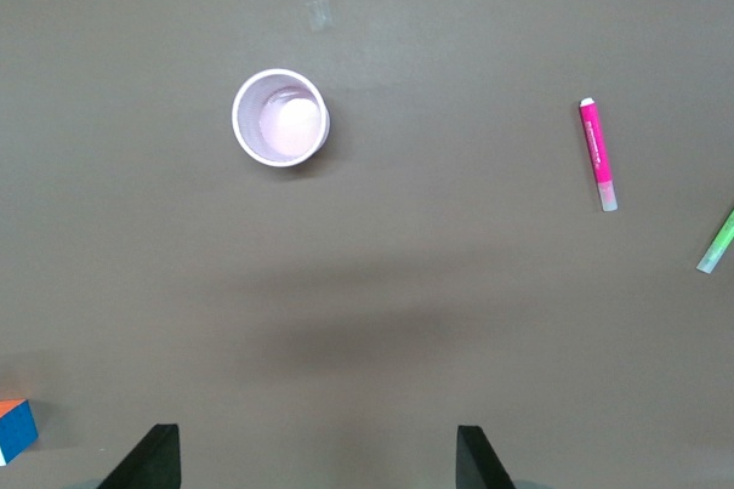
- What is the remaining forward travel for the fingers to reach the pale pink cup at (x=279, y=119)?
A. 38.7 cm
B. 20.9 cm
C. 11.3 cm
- A
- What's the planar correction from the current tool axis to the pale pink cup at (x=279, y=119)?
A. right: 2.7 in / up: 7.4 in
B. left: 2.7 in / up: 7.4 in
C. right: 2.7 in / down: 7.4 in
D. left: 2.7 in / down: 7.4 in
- B
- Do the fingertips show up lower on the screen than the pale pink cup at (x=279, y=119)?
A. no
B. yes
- B
